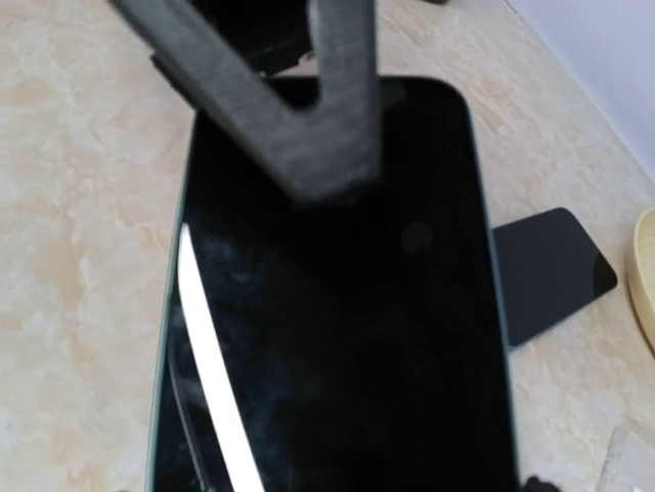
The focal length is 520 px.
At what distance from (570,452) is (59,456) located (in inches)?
9.70

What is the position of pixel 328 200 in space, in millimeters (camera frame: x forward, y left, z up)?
(90, -1, 8)

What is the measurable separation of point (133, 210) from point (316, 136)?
185 mm

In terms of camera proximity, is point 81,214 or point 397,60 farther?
point 397,60

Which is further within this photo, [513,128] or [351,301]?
[513,128]

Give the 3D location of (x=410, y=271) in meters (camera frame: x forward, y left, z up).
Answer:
(0.114, -0.019, -0.005)

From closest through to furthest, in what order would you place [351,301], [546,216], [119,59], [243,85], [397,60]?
1. [243,85]
2. [351,301]
3. [119,59]
4. [546,216]
5. [397,60]

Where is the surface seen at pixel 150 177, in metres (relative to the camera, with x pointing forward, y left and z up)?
(0.263, 0.089, 0.036)

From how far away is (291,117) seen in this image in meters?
0.087

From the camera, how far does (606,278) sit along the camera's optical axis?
338mm

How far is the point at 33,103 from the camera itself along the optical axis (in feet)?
0.866

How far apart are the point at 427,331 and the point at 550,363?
215 millimetres

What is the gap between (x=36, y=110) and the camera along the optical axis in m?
0.262

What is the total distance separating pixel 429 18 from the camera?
491 millimetres

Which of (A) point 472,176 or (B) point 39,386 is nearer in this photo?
(A) point 472,176

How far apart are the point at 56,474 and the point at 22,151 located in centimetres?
16.2

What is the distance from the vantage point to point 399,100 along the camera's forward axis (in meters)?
0.136

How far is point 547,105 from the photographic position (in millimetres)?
474

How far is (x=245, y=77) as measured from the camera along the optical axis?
87 millimetres

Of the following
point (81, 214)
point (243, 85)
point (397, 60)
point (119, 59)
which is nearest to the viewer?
point (243, 85)

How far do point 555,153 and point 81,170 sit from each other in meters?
0.370

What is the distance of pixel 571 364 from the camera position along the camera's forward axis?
0.291 metres

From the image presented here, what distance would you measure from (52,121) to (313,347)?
231 mm
